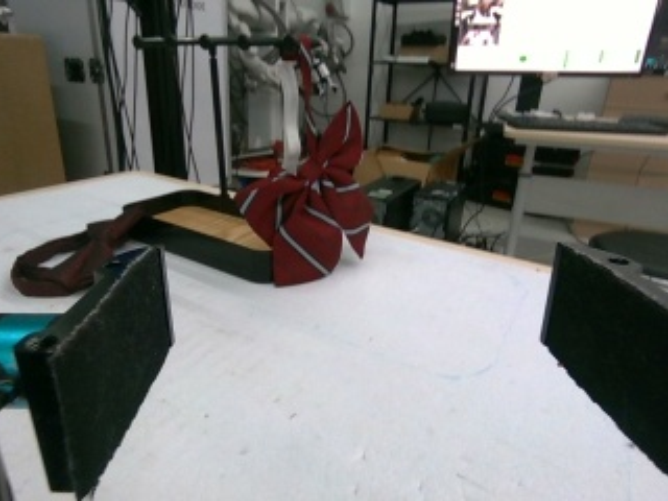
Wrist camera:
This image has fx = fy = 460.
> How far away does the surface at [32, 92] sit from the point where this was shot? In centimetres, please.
Approximately 177.4 centimetres.
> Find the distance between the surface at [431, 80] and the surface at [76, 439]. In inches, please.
Approximately 133.4 inches.
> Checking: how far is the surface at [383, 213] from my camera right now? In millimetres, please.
Approximately 1666 millimetres.
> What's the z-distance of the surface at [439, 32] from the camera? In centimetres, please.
Approximately 297.7 centimetres.
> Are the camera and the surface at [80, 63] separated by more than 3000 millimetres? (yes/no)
No.
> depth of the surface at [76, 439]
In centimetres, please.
Approximately 6.2 centimetres.
